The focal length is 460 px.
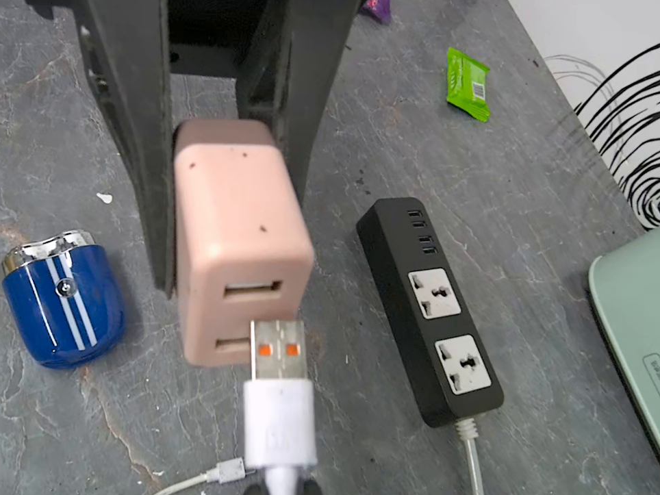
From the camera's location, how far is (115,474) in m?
0.236

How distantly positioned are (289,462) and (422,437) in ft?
0.849

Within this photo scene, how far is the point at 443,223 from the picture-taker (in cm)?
43.1

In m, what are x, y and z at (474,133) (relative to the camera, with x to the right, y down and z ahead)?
(0.152, -0.115, 0.515)

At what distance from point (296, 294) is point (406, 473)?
25.0 centimetres

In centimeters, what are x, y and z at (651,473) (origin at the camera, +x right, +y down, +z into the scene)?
(25.1, 16.6, 39.5)

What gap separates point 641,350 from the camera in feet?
1.310

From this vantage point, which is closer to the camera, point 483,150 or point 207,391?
point 207,391

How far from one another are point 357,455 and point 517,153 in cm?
36.9

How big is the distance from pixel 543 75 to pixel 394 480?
54.3cm

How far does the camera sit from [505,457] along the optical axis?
1.130ft

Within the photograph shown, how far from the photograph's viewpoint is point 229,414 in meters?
0.276

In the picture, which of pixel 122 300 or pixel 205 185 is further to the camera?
pixel 122 300

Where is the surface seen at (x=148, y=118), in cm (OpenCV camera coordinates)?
(-4.2, -2.8, 10.1)

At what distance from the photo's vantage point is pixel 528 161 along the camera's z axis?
0.531 metres

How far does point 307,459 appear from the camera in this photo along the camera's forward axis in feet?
0.294

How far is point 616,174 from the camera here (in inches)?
24.35

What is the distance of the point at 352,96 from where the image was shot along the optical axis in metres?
0.463

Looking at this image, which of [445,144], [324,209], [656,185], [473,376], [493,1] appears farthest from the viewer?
[493,1]

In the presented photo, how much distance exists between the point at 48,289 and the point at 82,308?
2.0 cm

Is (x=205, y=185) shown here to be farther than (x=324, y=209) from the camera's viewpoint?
No

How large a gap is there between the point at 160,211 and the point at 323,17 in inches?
2.39

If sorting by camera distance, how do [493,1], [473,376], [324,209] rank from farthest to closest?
[493,1] → [324,209] → [473,376]
